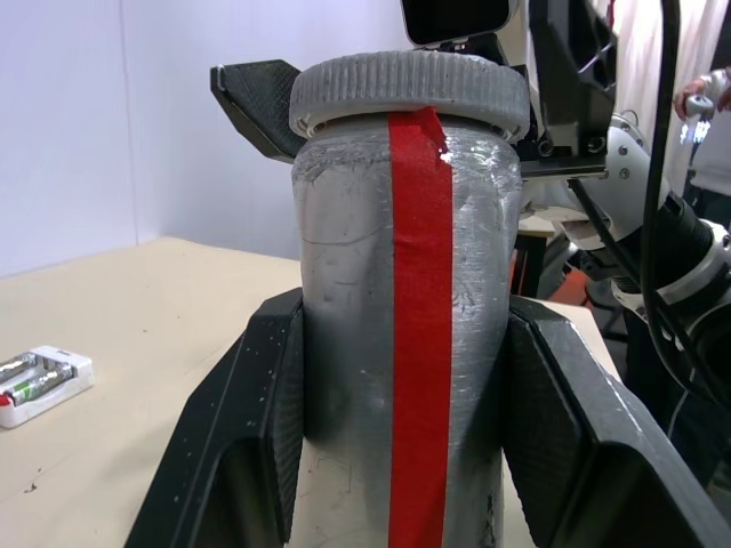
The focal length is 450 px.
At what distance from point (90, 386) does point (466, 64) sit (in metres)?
0.398

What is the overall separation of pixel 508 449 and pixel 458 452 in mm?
11

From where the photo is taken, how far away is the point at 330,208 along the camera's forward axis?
2.97 inches

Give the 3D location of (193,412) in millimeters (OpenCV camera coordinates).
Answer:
(-24, 19, 62)

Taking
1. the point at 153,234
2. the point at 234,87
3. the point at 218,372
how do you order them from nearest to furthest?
the point at 218,372 → the point at 234,87 → the point at 153,234

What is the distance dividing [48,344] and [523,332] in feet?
1.582

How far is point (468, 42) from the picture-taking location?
0.539 ft

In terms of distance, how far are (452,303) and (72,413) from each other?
14.20 inches

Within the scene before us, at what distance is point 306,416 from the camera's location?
8.4 centimetres

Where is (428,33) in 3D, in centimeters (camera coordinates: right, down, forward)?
(2.5, -9.2, 16.9)

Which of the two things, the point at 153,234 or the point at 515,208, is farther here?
the point at 153,234

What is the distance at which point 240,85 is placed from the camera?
110mm

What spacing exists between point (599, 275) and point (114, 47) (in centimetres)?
73.7

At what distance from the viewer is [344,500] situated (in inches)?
3.06

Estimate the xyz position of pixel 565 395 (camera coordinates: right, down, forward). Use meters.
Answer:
(0.028, 0.017, 0.062)

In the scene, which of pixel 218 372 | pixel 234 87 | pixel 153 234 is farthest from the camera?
pixel 153 234

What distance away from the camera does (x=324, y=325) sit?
0.256 feet

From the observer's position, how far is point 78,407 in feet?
1.113

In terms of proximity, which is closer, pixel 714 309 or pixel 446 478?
pixel 446 478

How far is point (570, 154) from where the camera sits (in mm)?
142

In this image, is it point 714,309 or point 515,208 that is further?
point 714,309

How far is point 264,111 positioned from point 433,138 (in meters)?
0.060

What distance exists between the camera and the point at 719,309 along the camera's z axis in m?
0.255
